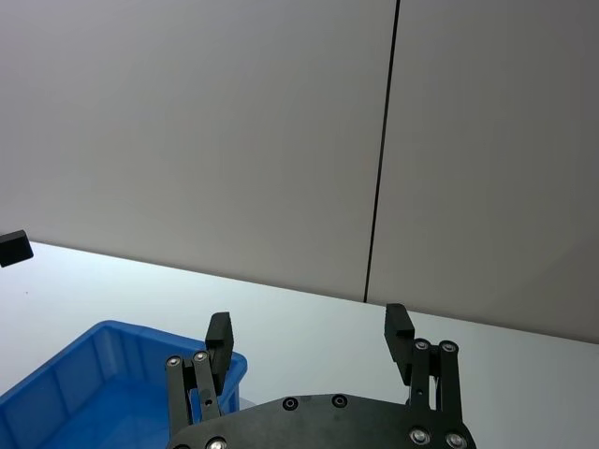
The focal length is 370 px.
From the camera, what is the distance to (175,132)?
576 millimetres

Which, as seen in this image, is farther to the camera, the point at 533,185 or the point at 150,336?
the point at 533,185

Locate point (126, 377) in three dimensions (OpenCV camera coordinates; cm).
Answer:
(-19.2, 17.2, 41.1)

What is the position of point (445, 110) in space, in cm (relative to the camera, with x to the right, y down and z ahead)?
(18.2, -14.0, 45.1)

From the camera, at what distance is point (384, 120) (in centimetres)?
47.9

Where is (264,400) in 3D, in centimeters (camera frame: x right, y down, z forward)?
(-3.6, 19.1, 39.9)

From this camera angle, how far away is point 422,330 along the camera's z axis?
51.5 cm

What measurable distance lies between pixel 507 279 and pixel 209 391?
0.50m

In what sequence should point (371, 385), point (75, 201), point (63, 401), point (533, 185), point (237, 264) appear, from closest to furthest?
point (63, 401)
point (371, 385)
point (533, 185)
point (237, 264)
point (75, 201)

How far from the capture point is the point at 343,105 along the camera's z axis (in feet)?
1.59

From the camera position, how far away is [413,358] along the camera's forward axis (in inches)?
5.50

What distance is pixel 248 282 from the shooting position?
0.62 metres

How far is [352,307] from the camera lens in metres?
0.56

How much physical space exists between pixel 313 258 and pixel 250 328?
14.8 cm

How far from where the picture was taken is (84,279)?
612 mm

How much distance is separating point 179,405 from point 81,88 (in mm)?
634

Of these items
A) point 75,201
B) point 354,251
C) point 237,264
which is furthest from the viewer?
point 75,201

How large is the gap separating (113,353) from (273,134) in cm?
34.4

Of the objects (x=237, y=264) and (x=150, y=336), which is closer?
(x=150, y=336)

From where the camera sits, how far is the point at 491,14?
0.40 meters

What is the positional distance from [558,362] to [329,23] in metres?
0.51

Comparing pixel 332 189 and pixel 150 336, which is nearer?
pixel 150 336

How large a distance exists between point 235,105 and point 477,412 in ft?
1.60
